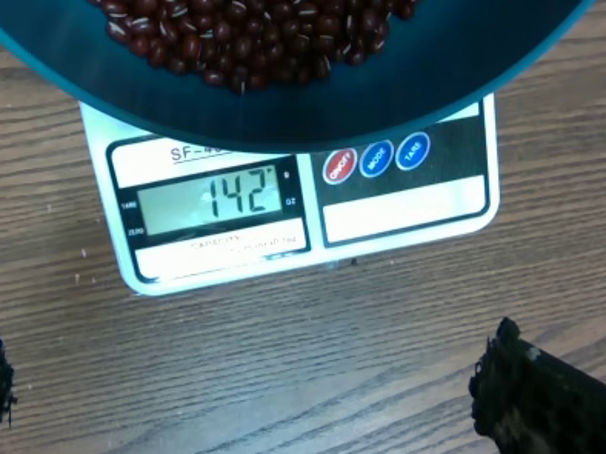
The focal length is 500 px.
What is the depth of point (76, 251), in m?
0.205
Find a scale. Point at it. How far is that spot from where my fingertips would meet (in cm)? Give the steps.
Where the fingertips would meet: at (249, 359), depth ≈ 9.5 cm
Scale: at (223, 217), depth ≈ 19.1 cm
Ahead = object depth - fingertip depth = 19.1 - 9.5 = 9.6 cm
Right of the fingertips ≈ -1.1 cm
Down from the fingertips ≈ -2.0 cm
Straight-line distance = √(ahead² + right² + down²) = √(9.6² + (-1.1)² + (-2.0)²) = 9.9 cm
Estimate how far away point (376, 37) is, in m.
0.156
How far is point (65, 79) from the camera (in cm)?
10.0
